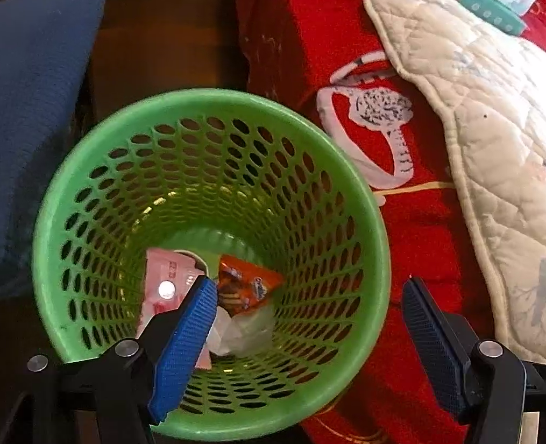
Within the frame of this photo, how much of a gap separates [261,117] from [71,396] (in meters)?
0.251

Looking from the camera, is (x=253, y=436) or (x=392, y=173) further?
(x=392, y=173)

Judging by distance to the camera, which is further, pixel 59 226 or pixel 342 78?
pixel 342 78

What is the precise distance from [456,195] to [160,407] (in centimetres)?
25.4

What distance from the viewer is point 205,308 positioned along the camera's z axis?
0.111m

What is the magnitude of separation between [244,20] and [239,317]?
63.3 centimetres

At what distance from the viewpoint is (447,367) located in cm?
7.2

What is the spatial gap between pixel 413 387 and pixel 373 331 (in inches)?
2.11

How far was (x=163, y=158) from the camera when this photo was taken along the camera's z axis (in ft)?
1.006

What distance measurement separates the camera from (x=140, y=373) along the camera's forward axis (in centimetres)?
7.3

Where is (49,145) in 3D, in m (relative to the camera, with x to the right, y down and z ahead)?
(-0.214, -0.066, 0.256)

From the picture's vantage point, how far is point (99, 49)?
2.773ft

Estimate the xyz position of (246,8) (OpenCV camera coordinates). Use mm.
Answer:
(-72, -477, 637)

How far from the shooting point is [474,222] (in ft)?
0.722

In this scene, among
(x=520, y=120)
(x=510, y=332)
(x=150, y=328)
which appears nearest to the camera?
(x=150, y=328)

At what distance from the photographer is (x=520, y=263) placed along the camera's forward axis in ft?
0.600

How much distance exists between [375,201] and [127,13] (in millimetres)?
1152

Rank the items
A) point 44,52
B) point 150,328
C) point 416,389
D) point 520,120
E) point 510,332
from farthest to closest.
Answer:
point 44,52
point 520,120
point 416,389
point 510,332
point 150,328

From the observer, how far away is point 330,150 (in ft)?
0.880

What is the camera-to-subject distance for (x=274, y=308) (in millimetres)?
402

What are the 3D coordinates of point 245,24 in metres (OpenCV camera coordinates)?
(-0.072, -0.439, 0.650)

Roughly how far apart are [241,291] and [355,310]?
175mm

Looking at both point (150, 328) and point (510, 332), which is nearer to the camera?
point (150, 328)
